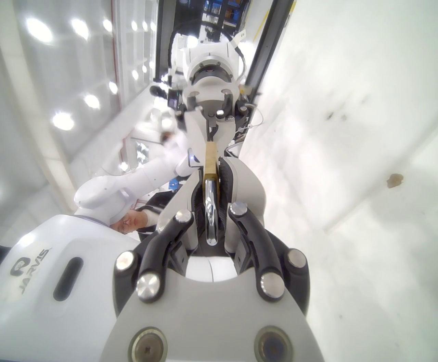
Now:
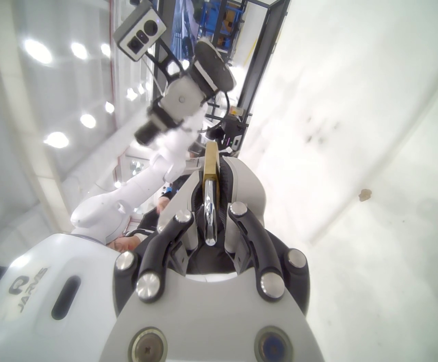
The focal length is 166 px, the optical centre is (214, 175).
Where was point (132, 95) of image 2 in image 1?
[135, 74]
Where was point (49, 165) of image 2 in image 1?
[55, 147]
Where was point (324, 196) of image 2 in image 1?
[343, 181]
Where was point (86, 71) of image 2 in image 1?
[88, 49]
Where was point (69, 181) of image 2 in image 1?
[76, 162]
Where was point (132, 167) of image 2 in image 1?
[138, 149]
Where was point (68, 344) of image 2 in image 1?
[71, 325]
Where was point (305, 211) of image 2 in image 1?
[319, 197]
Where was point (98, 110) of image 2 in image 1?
[102, 90]
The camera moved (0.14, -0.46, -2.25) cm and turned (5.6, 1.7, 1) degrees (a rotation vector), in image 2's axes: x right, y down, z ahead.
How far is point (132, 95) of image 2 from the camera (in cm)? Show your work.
In image 1: (135, 74)
Lens distortion: small
With the camera's turn undone = (135, 74) rotated by (-5.6, -1.7, -1) degrees = (132, 95)
Parallax in x = 132 - 132 = 0 px, too small to triangulate
Depth by eye ≈ 487.2 cm
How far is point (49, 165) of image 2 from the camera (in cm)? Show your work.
In image 1: (55, 147)
Lens distortion: too large to triangulate
Depth by eye ≈ 322.4 cm
